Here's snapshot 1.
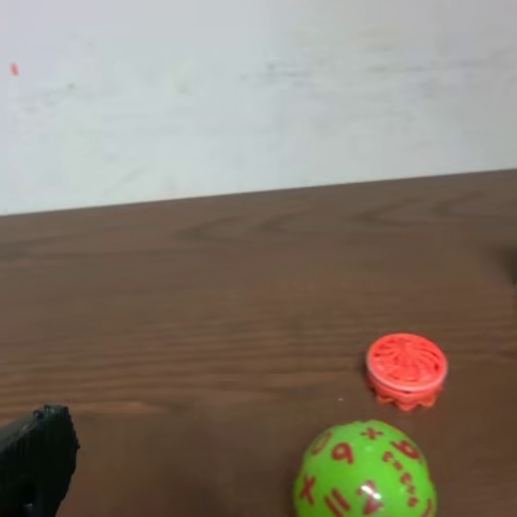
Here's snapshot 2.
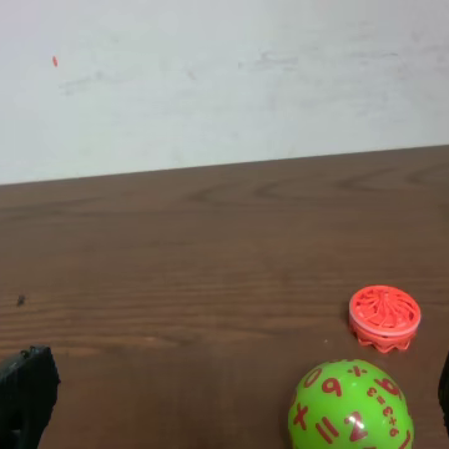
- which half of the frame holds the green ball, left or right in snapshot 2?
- right
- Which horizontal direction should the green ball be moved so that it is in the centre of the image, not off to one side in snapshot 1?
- left
